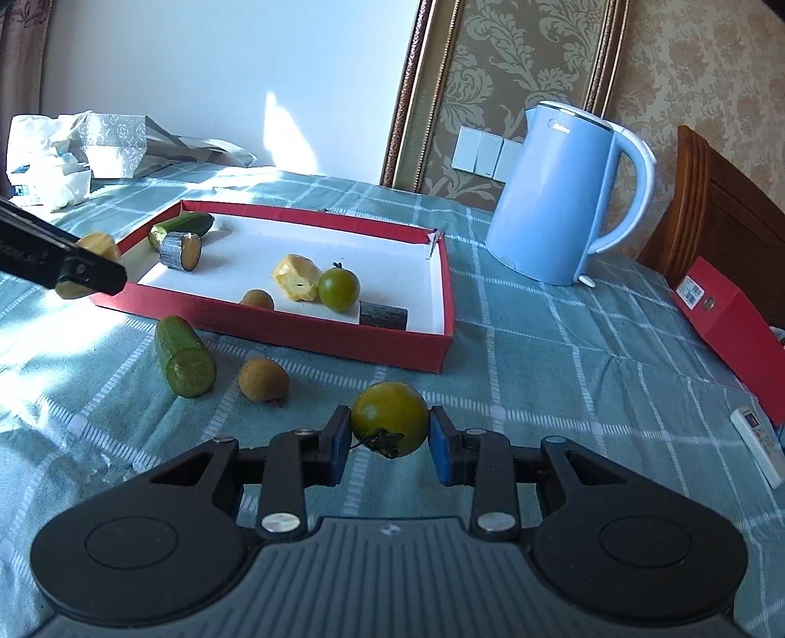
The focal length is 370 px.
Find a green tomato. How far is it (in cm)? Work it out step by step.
Location: (389, 411)
Endpoints: (390, 381), (390, 458)
Size in pixels = 458 - 381 = 77 px
Real size ≈ 2.9 cm
Distance = focal length * real size / size in pixels = 370 * 2.9 / 77 = 13.9 cm
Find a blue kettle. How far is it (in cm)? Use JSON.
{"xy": [560, 196], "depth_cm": 40.4}
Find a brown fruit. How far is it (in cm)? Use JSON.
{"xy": [263, 380], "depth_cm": 20.9}
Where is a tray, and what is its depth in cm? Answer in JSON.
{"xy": [275, 323], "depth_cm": 24.6}
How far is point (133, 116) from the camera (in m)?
0.442
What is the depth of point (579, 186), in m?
0.389
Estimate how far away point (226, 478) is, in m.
0.072
